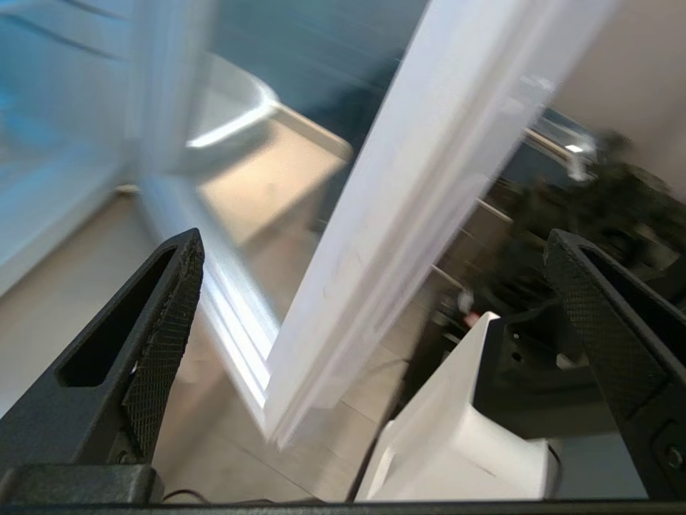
Question: Tell which is farther away: the spot at x=180, y=202 or the spot at x=416, y=189. Answer in a sentence.
Answer: The farther one is the spot at x=180, y=202.

Question: Work out how much farther the spot at x=630, y=88 lies from the camera than the spot at x=487, y=108 does. Give it in inches. Answer in a sentence.
Answer: I'd say 68.3 in.

Question: Between the spot at x=489, y=460 and the spot at x=442, y=418, which is further from where the shot was taken? Answer in a sentence.
Answer: The spot at x=442, y=418 is more distant.

Question: From this vantage point, how far off is the spot at x=628, y=148, in inches? Answer in a sentence.
Answer: The spot at x=628, y=148 sits about 79.5 in away.

